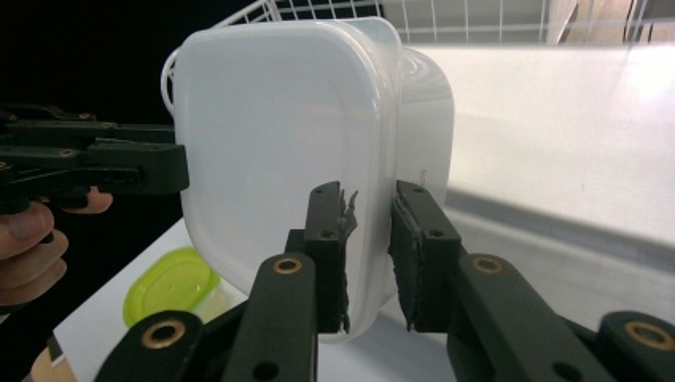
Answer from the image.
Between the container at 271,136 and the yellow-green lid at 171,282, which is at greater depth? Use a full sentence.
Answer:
Looking at the container at 271,136 and the yellow-green lid at 171,282, the one further back is the yellow-green lid.
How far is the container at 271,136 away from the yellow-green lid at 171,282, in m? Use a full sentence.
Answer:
The straight-line distance between the container at 271,136 and the yellow-green lid at 171,282 is 0.298 meters.
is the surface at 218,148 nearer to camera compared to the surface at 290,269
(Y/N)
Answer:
N
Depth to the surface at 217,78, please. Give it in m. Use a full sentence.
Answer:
The estimated depth of the surface at 217,78 from the camera is 0.156 meters.
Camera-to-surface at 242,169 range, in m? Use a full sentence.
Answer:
The range from the camera to the surface at 242,169 is 0.165 meters.
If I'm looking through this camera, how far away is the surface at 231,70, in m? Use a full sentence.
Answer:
The camera is separated from the surface at 231,70 by 0.147 meters.
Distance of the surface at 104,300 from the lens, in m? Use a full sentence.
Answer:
From the lens, the surface at 104,300 is about 0.470 meters away.
